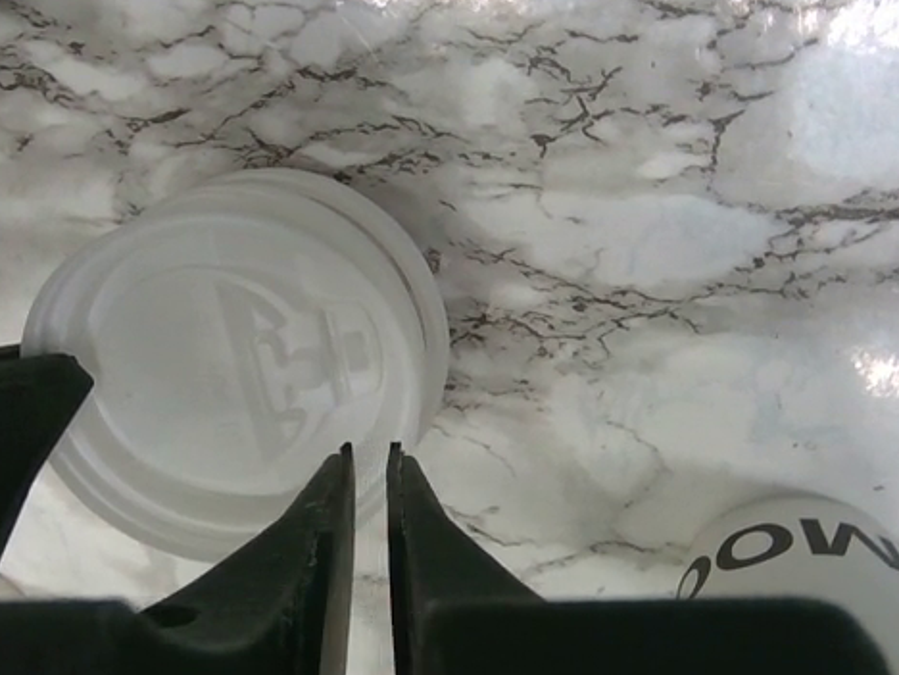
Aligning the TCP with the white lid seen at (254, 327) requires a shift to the left.
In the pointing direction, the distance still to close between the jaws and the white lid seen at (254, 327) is 3.9cm.
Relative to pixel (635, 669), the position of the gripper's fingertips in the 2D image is higher.
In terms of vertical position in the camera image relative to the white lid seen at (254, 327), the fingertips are further down.
